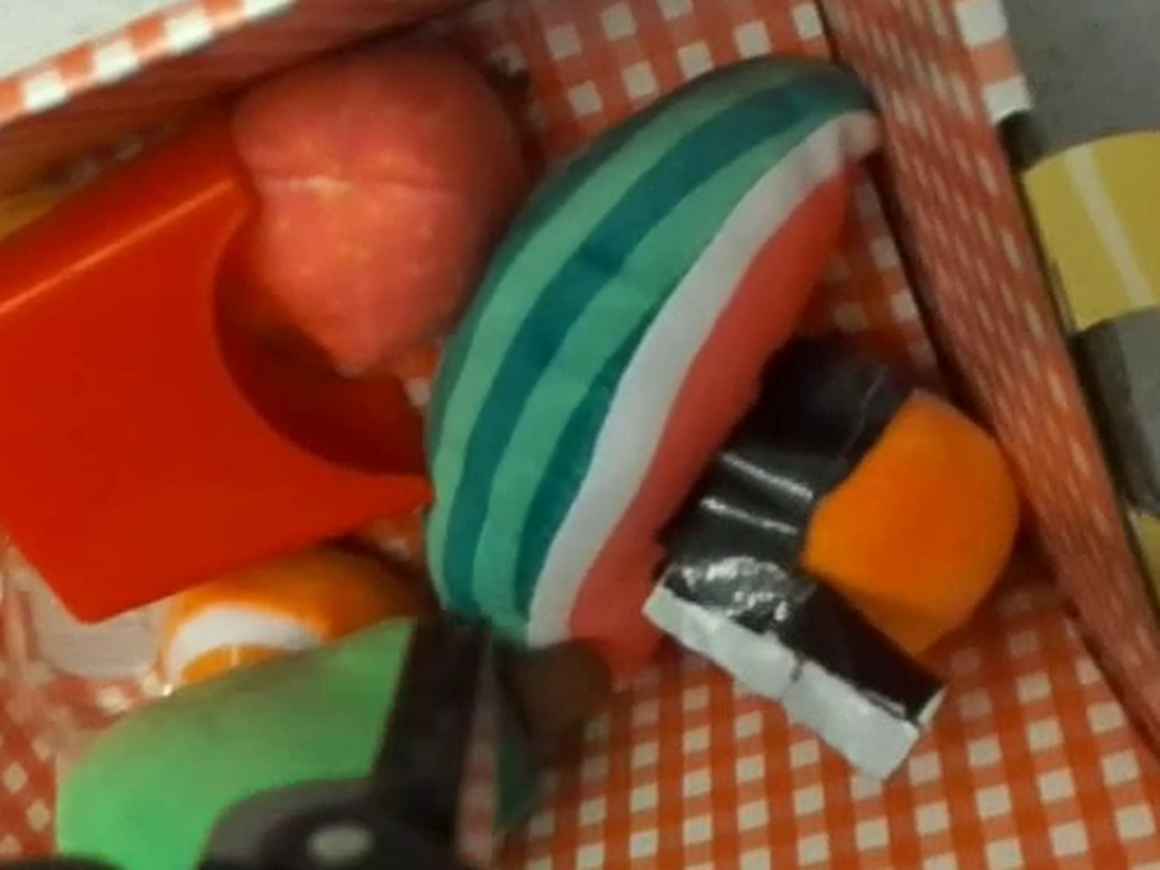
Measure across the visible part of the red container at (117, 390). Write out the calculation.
True span ~ 6.8 cm
Opposite edges: (39, 222), (255, 565)
Span in pixels = sqrt((255 - 39)**2 + (565 - 222)**2) = 405 px
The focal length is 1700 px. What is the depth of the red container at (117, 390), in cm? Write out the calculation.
Distance = focal length * true span / span in pixels = 1700 * 6.8 / 405 = 28.5 cm
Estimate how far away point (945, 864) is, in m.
0.28
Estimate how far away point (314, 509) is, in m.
0.29
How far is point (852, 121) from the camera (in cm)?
26.5
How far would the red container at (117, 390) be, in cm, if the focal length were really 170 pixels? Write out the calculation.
Distance = focal length * true span / span in pixels = 170 * 6.8 / 405 = 2.9 cm
